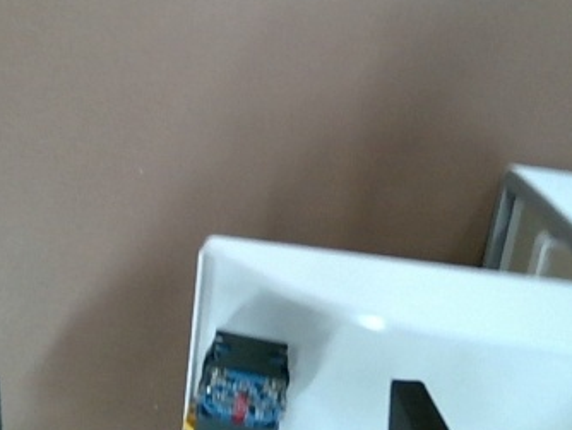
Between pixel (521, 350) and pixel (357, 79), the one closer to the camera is pixel (521, 350).
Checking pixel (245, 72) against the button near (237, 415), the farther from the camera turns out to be pixel (245, 72).
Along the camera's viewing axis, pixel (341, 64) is 39.2 cm out.
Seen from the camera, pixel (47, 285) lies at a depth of 44.5 cm.
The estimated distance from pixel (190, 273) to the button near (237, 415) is 17.8 cm.
